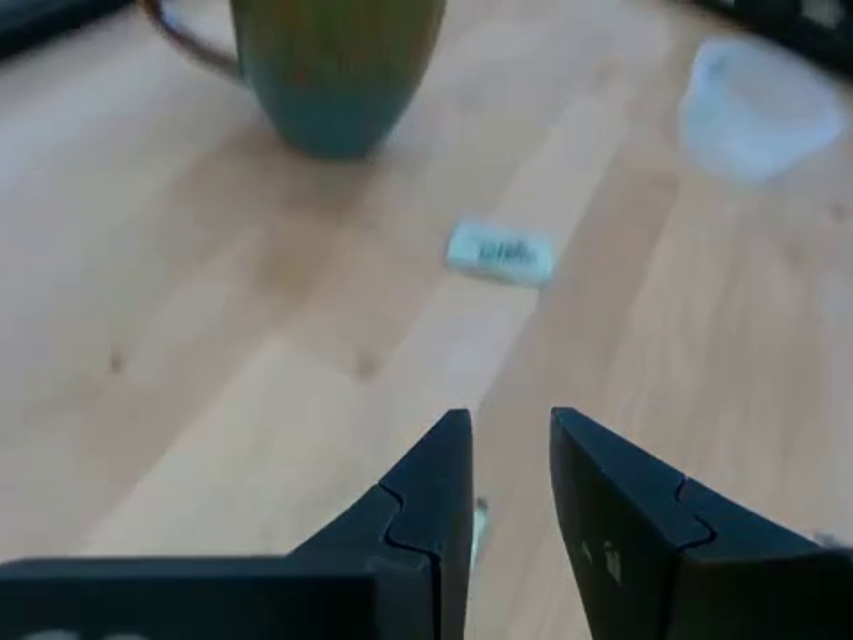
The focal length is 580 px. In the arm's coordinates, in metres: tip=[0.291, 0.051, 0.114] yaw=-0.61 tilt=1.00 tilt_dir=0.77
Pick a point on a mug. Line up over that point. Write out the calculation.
Mug: at (329, 61)
Where the gripper would land: (386, 577)
Gap right in the image ≈ -0.052 m
Gap up in the image ≈ 0.198 m
Image right, in the arm's axes = (cos(yaw), sin(yaw)) = (cos(-0.61), sin(-0.61)) = (0.820, -0.573)
Image up, in the arm's axes = (-sin(yaw), cos(yaw)) = (0.573, 0.820)
Move = gap right × image right + gap up × image up = -0.052 × (0.820, -0.573) + 0.198 × (0.573, 0.820) = (0.071, 0.192) m
Target = tip + move = (0.291, 0.051) + (0.071, 0.192) = (0.362, 0.243) m
Distance to move = √(0.071² + 0.192²) = 0.205 m
Lined up already (within 0.02 m)? 0.205 ≥ 0.02, so no
